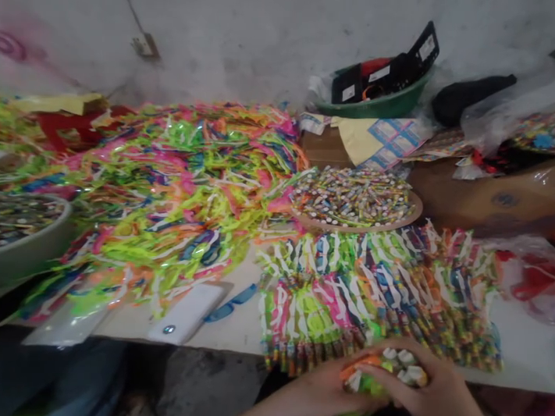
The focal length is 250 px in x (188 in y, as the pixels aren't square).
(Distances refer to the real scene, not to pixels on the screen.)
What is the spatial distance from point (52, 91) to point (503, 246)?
5.496ft

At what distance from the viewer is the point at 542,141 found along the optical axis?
439 mm

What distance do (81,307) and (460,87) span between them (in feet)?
3.807

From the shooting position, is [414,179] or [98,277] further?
[414,179]

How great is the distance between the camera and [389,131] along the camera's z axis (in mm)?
723

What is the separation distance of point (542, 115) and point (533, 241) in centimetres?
45.4

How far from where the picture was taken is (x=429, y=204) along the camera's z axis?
66.8 cm

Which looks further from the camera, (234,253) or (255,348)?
(234,253)

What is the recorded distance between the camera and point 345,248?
564 mm

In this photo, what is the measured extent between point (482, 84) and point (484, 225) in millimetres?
502

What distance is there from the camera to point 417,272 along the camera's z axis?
17.20 inches

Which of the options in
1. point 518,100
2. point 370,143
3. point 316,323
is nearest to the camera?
point 316,323

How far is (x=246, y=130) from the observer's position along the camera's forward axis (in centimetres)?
96.7

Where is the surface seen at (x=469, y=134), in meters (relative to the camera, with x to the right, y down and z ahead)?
(0.471, -0.239, 0.557)

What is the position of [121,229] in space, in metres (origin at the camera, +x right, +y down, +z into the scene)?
(-0.417, 0.086, 0.764)

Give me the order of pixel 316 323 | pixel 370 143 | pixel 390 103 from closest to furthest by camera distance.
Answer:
pixel 316 323
pixel 390 103
pixel 370 143

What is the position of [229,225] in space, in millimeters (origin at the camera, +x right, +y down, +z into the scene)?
(-128, 68, 723)

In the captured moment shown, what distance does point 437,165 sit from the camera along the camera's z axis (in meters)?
0.675

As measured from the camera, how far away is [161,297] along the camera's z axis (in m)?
0.561

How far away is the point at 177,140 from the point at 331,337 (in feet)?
2.942

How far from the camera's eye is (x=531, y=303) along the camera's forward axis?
0.408 metres

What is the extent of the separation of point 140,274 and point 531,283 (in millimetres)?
937
